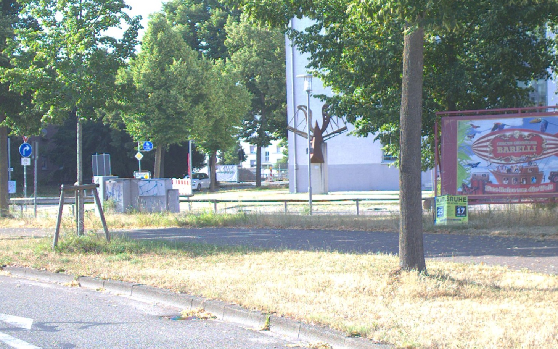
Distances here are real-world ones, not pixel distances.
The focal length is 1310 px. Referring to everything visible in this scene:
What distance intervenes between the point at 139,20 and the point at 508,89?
8023mm

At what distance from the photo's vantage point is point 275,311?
517 inches

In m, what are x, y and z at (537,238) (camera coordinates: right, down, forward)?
(4.65, 1.14, 23.45)

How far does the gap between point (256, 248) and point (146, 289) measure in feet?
28.6

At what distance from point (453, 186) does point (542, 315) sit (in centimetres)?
1440

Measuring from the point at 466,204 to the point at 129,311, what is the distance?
42.8 ft

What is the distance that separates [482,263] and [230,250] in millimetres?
5913

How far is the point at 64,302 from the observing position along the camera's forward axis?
16.3 m

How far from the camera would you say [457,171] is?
27133mm

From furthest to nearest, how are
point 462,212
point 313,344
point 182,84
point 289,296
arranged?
point 182,84 → point 462,212 → point 289,296 → point 313,344

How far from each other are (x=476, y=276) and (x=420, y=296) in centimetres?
346

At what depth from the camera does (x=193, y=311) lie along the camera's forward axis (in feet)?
48.7

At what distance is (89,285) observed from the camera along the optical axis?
18263mm

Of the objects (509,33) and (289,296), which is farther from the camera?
(509,33)

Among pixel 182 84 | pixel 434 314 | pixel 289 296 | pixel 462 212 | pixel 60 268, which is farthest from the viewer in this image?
pixel 182 84

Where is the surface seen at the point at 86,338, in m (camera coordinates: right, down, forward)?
(-1.83, 1.55, 12.41)

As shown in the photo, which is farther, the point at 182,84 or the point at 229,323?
the point at 182,84

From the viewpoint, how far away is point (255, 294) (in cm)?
1498

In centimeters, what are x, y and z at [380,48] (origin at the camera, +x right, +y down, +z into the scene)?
(223, -274, 2863)

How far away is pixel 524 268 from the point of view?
18.6 meters

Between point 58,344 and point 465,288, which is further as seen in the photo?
point 465,288

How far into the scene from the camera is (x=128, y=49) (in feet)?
76.6

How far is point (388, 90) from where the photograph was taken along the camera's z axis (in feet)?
90.8
